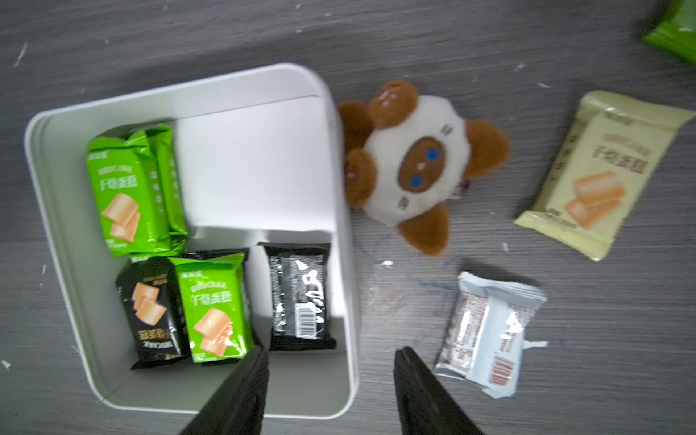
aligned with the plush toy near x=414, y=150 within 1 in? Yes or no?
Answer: no
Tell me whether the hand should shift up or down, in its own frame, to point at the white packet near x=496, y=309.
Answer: It's down.
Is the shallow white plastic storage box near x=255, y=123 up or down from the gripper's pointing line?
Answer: It's up in the gripper's frame.
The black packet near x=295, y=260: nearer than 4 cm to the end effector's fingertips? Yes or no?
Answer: no
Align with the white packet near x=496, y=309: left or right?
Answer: Right for the white packet near x=496, y=309.
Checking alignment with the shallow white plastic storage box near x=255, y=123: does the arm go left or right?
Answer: My answer: left.
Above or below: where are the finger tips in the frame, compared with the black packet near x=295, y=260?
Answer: In the frame, the finger tips are below the black packet near x=295, y=260.
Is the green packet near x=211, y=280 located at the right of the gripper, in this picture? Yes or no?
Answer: no
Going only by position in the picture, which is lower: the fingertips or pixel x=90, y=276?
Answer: In the picture, the fingertips appear lower than pixel x=90, y=276.
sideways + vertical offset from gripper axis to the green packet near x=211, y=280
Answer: It's 8.8 cm left and 2.2 cm down.
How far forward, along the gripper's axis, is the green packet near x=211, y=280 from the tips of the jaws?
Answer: Something like 6.9 cm.
